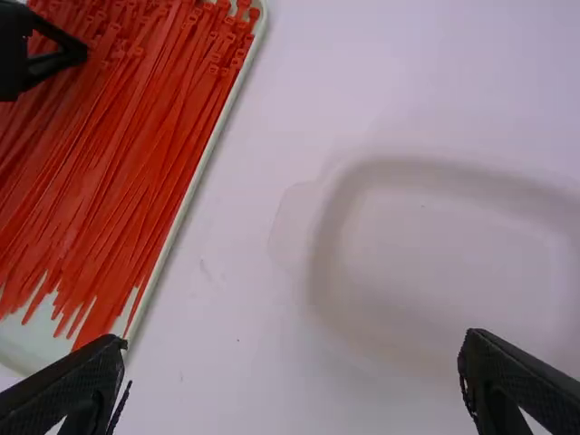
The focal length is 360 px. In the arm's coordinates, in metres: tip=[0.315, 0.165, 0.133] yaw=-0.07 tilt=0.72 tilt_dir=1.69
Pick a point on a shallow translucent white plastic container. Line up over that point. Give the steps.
Shallow translucent white plastic container: pixel (435, 254)
Going straight down, the gripper lands at: (334, 328)
Error right in the image ≈ 0.074 m
Error up in the image ≈ 0.050 m
Image right, in the arm's axes = (cos(yaw), sin(yaw)) = (cos(-0.07), sin(-0.07)) = (0.998, -0.070)
Image up, in the arm's axes = (-sin(yaw), cos(yaw)) = (0.070, 0.998)
Move = error right × image right + error up × image up = 0.074 × (0.998, -0.070) + 0.050 × (0.070, 0.998) = (0.077, 0.045) m
Goal = tip + move = (0.315, 0.165) + (0.077, 0.045) = (0.392, 0.210) m
Distance to move = √(0.077² + 0.045²) = 0.089 m
Lined up to begin with (within 0.02 m)? 0.089 ≥ 0.02, so no
